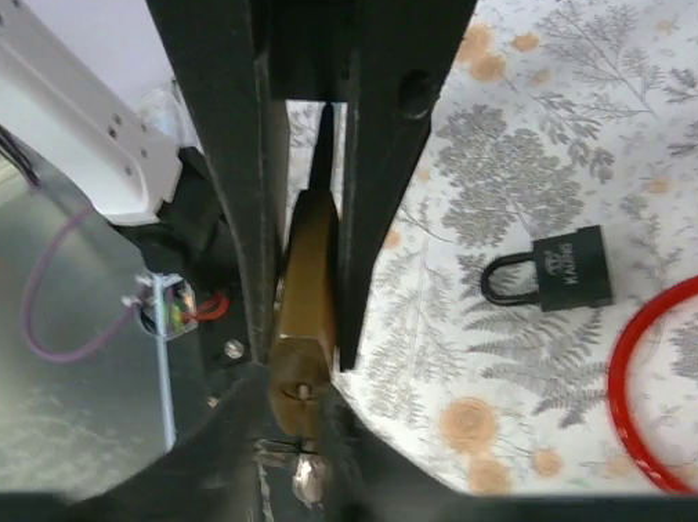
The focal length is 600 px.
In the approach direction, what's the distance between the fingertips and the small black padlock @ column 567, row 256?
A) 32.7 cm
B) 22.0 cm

B

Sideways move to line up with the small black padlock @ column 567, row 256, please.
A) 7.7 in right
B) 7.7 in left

A

